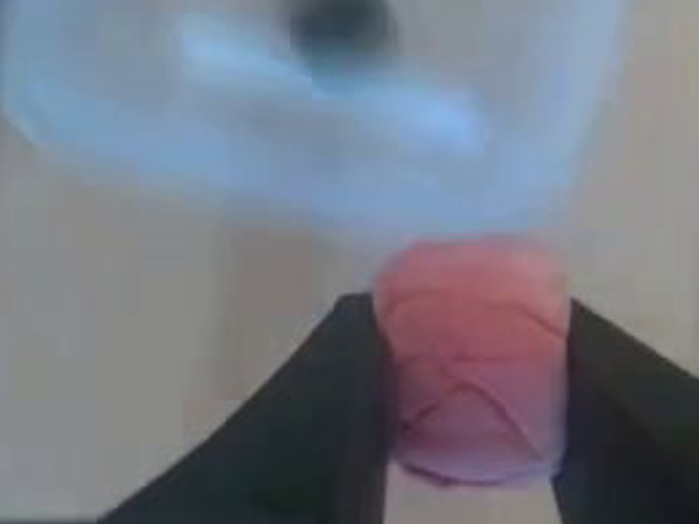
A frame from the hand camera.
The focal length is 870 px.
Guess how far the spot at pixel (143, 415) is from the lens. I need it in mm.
230 mm.

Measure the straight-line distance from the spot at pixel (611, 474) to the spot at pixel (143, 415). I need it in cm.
16.8 cm.

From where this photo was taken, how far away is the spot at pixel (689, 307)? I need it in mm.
215 mm.

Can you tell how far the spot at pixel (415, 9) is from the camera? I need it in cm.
22.4 cm.

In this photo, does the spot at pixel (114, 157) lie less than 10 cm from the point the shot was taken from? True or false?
False.

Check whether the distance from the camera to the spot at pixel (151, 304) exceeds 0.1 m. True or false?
True.

